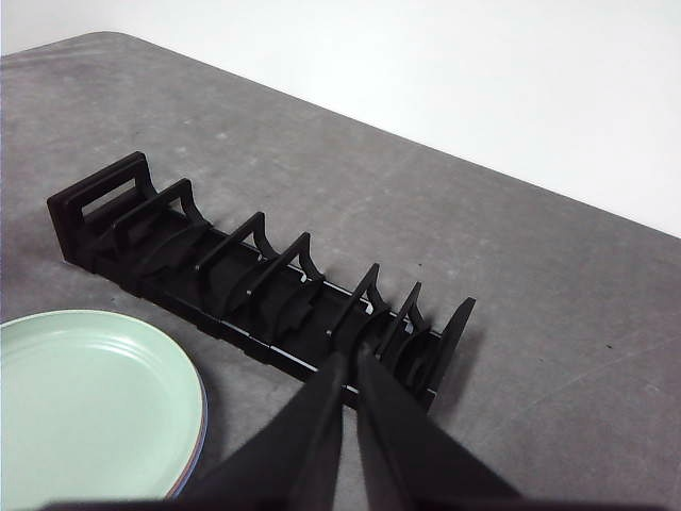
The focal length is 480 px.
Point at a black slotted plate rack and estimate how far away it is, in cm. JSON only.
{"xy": [299, 313], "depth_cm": 47.7}
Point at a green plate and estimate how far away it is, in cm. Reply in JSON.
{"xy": [104, 398], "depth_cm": 39.1}
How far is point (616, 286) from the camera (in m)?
0.608
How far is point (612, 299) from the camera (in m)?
0.589
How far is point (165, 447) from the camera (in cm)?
37.1
